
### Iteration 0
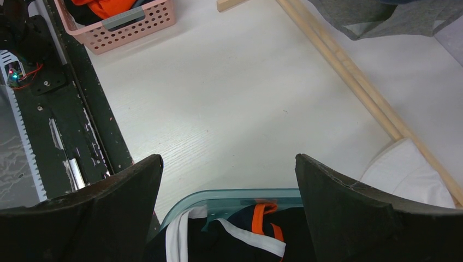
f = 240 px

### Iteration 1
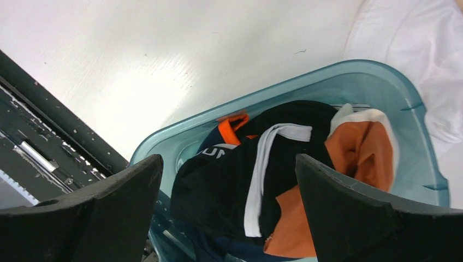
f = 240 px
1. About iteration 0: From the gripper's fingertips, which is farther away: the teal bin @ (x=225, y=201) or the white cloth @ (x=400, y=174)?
the white cloth
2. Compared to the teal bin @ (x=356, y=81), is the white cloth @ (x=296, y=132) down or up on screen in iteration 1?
down
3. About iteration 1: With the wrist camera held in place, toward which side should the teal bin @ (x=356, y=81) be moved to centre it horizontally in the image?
left
